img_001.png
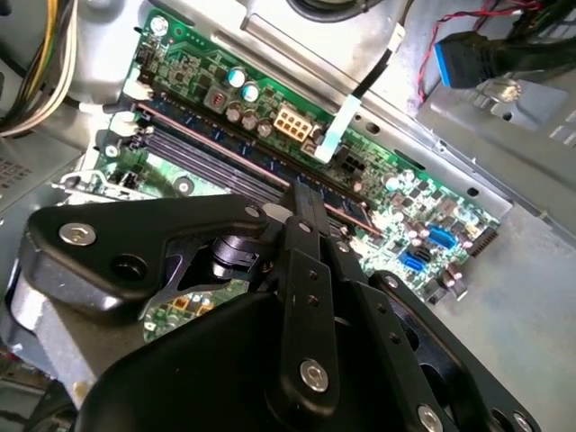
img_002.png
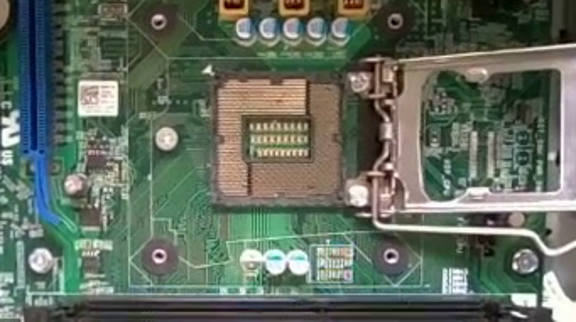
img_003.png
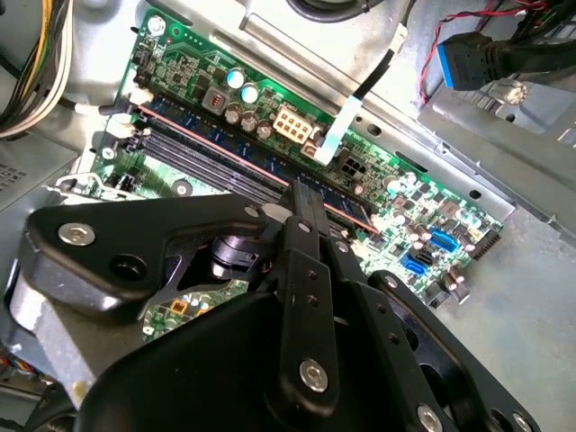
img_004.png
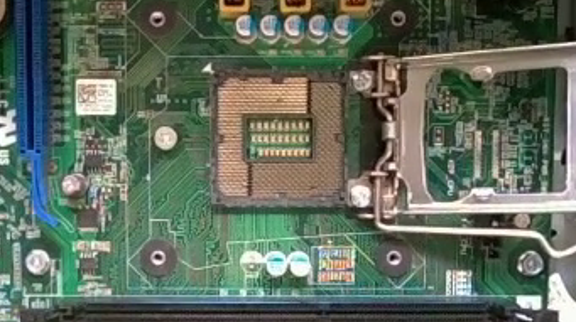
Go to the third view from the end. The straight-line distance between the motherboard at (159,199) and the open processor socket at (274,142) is 41 mm.
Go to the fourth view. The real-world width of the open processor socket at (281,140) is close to 40 mm.
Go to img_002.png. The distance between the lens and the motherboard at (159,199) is 216 mm.
